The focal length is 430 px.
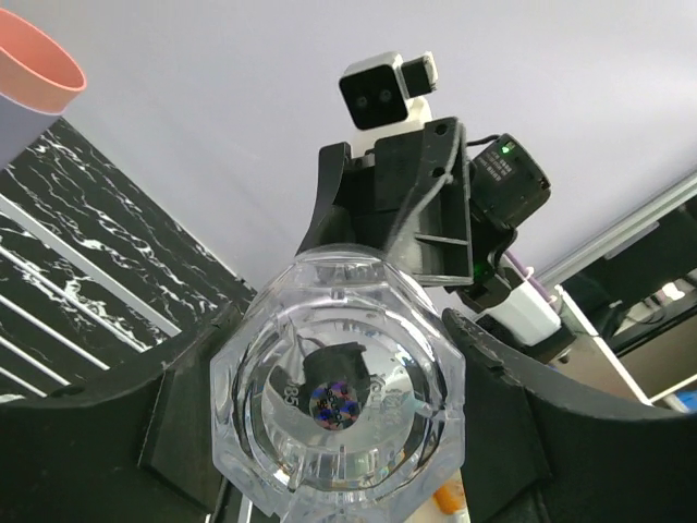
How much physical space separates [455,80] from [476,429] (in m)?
0.694

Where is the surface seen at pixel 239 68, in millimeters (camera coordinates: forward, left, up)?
(660, 174, 309)

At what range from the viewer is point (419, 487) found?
0.103 meters

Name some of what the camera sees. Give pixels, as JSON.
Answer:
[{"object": "clear glass", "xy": [338, 403]}]

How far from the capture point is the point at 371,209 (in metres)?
0.277

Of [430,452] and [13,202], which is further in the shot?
[13,202]

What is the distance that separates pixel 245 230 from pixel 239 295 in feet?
0.453

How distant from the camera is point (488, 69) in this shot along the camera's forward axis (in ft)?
2.210

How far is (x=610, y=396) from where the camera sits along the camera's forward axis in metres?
0.074

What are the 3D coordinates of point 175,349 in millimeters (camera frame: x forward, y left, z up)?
(99, 41, -20)

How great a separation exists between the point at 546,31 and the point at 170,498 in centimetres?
78.4

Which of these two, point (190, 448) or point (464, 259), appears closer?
point (190, 448)

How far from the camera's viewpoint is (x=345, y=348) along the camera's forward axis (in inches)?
4.02

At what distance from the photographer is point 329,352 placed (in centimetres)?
10.2

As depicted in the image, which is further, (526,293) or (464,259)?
(526,293)

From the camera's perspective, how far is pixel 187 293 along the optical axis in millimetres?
587

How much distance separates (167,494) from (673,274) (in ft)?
3.441

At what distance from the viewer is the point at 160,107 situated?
26.73 inches
